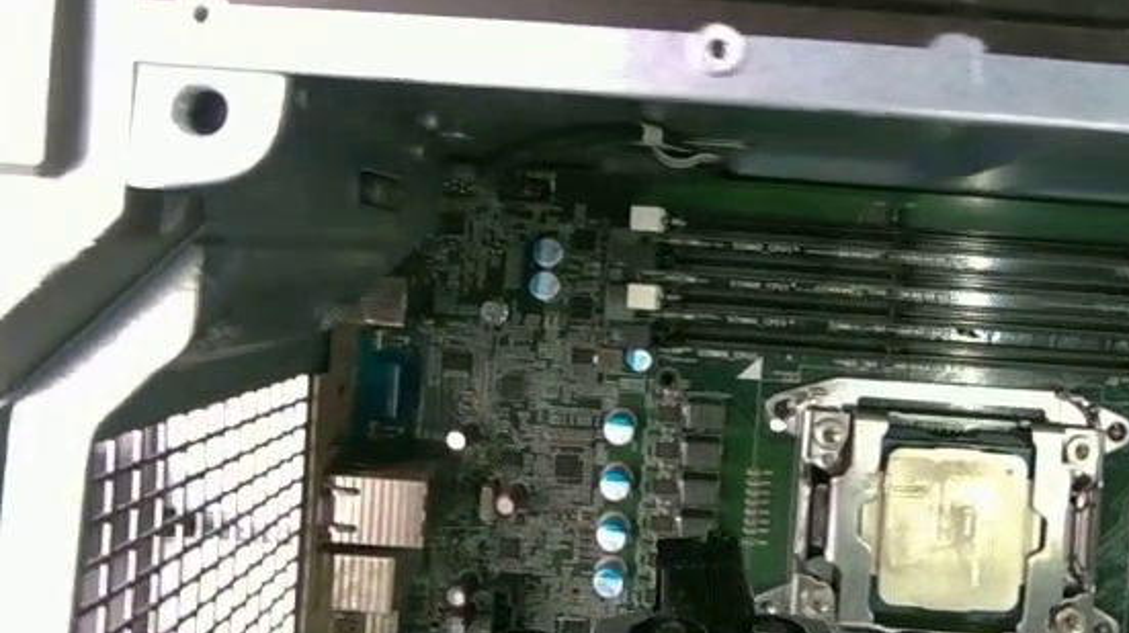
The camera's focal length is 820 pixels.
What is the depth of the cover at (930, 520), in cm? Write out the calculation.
True size ≈ 8.3 cm
Opposite edges: (792, 510), (1095, 532)
Size in pixels = √((1095 - 792)² + (532 - 510)²) = 304 px
Depth = focal length · true size / size in pixels = 820 · 8.3 / 304 = 22.4 cm
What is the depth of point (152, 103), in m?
0.080
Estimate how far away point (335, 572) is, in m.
0.197
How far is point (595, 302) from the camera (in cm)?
22.6
